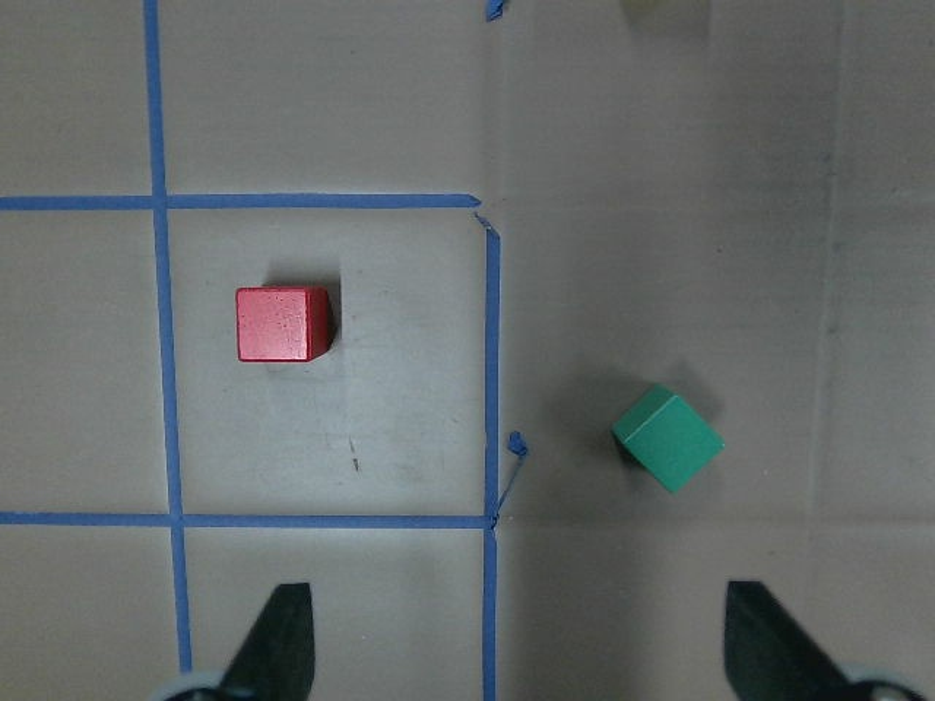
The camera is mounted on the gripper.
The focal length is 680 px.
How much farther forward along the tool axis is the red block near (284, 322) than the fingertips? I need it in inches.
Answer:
11.4 inches
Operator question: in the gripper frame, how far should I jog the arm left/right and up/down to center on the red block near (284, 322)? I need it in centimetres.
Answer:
left: 13.7 centimetres and up: 4.5 centimetres
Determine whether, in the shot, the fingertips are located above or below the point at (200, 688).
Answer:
above
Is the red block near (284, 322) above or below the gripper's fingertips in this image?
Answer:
above
